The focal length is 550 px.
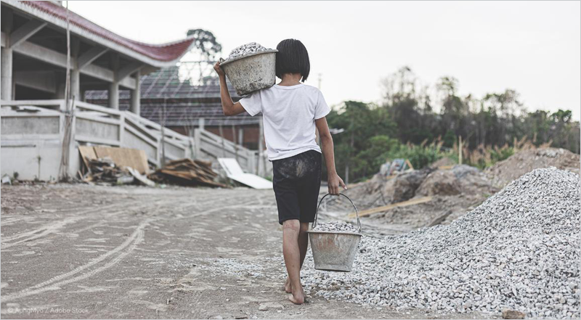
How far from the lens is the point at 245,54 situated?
12.0 ft

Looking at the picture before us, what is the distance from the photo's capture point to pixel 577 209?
183 inches

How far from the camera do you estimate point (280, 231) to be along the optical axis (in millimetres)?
7938

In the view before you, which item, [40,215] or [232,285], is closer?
[232,285]

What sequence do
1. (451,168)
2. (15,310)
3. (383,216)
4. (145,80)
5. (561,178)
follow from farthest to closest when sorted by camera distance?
(145,80)
(451,168)
(383,216)
(561,178)
(15,310)

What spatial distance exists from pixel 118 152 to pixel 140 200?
6134 mm

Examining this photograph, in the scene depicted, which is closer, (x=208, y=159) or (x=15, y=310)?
(x=15, y=310)

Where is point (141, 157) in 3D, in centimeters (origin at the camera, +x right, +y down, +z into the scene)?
(-470, -9, 1745)

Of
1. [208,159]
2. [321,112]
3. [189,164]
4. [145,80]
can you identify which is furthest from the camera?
[145,80]

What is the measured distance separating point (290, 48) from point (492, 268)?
208 centimetres

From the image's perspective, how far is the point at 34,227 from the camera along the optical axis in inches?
252

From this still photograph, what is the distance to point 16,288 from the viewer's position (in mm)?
3551

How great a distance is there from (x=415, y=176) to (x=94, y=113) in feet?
31.4

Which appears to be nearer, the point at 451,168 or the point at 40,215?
the point at 40,215

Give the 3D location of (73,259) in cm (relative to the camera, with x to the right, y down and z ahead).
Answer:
(-184, 85, 468)

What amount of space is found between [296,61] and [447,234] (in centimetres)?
258

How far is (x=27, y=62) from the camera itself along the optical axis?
20.5 metres

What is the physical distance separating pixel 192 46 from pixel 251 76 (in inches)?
962

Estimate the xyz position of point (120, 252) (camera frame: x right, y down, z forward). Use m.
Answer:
(-1.61, 0.88, 5.22)

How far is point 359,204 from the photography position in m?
13.6

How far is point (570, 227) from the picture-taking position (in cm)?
438

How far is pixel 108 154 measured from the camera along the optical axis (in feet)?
52.0

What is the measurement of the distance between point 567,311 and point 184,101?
3066 centimetres
